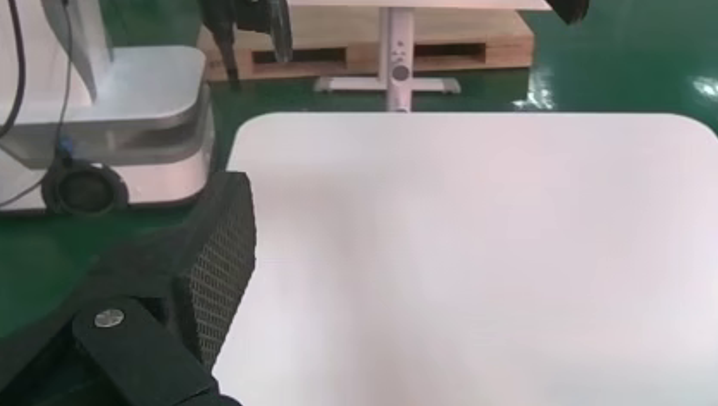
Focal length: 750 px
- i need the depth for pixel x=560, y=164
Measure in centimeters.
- 82.4 centimeters.
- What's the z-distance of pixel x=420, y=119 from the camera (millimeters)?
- 928 millimeters.
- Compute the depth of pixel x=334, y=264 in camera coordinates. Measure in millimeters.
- 724 millimeters.
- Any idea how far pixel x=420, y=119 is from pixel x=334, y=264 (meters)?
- 0.278 meters.
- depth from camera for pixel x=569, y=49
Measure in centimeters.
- 277.2 centimeters.
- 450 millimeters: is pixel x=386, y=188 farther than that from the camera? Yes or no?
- Yes.
